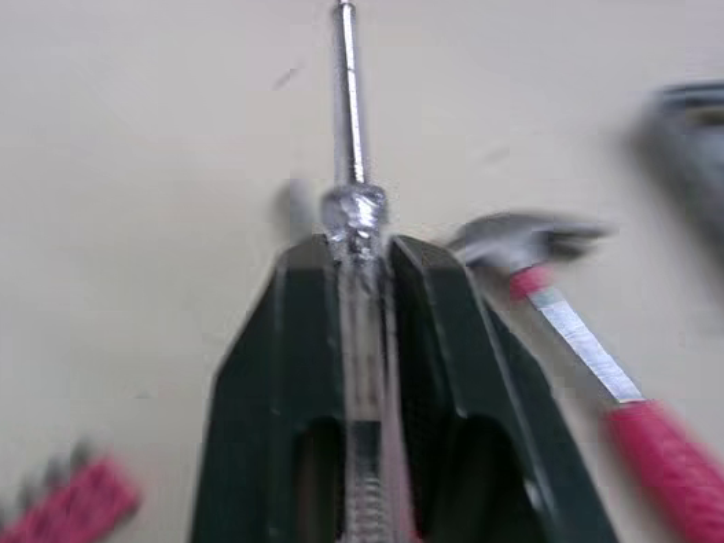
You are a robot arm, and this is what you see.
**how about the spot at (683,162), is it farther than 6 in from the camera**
Yes.

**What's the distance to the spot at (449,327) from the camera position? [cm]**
6.6 cm.

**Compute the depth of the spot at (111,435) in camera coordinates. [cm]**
14.3 cm.

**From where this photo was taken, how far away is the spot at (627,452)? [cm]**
15.4 cm.

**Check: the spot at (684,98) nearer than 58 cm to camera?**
Yes.

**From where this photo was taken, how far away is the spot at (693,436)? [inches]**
6.6 in.

